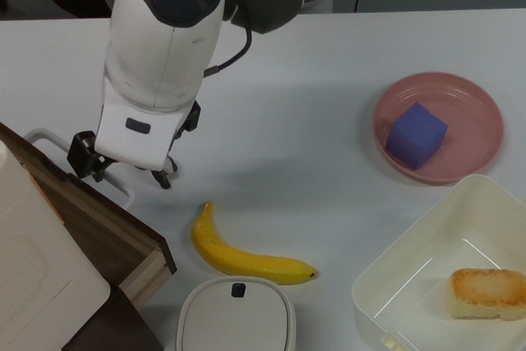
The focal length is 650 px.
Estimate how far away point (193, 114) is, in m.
0.742
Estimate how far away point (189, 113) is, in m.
0.737
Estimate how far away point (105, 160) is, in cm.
72.2
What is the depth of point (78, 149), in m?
0.686
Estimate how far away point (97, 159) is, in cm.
73.3
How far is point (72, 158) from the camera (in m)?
0.711
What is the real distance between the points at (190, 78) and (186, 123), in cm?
21.6
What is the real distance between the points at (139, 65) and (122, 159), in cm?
10.1
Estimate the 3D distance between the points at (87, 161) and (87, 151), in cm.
1.6
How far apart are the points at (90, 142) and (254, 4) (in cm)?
23.3
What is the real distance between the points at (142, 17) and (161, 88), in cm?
8.6
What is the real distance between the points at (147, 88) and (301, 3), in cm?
16.5
